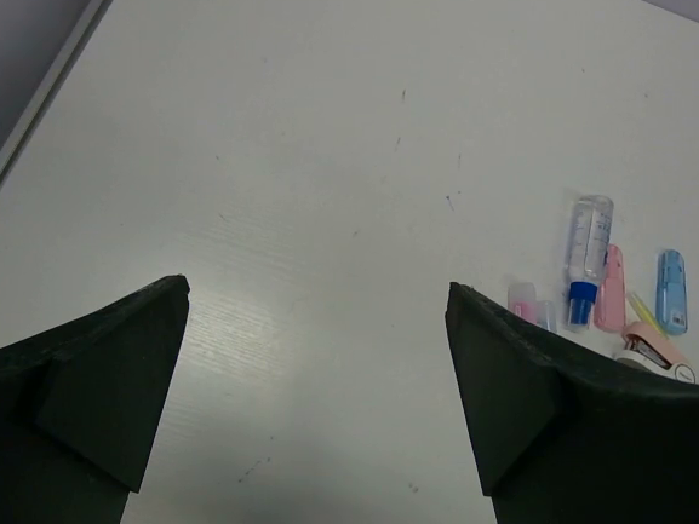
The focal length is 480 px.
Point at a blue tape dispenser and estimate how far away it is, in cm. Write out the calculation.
Pixel: (670, 287)
Edge pixels: (669, 249), (672, 334)
Apparent size = sqrt((672 - 669)^2 + (334 - 249)^2) = 85 px
True size ≈ 8.4 cm
Depth = focal length * true size / apparent size = 480 * 8.4 / 85 = 47.4 cm
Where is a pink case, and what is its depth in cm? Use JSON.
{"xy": [612, 300], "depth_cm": 43.8}
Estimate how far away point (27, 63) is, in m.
0.43
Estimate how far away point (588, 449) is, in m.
0.07
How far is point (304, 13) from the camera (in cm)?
48.6
